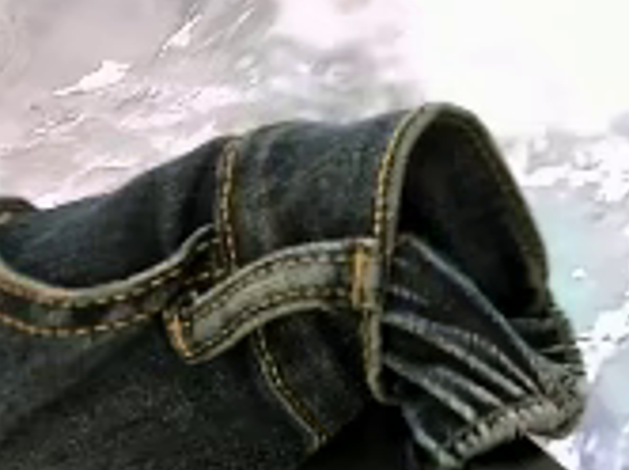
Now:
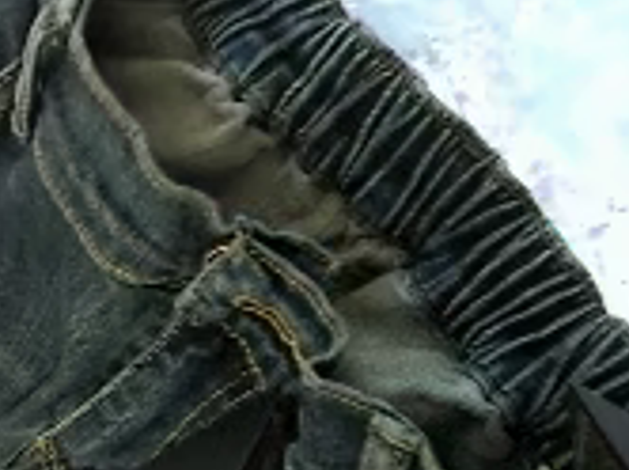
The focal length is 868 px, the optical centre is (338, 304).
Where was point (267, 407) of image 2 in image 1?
on the gripper
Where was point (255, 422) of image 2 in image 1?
on the gripper
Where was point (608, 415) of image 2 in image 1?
on the gripper
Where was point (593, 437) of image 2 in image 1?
on the gripper
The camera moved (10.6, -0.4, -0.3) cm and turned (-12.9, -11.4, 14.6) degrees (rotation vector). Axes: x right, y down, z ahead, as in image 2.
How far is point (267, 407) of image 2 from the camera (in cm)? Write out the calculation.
In image 1: it moves with the camera, so can't triangulate
Depth by eye ≈ 15.2 cm
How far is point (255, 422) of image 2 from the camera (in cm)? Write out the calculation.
In image 1: it moves with the camera, so can't triangulate
Depth by eye ≈ 14.5 cm
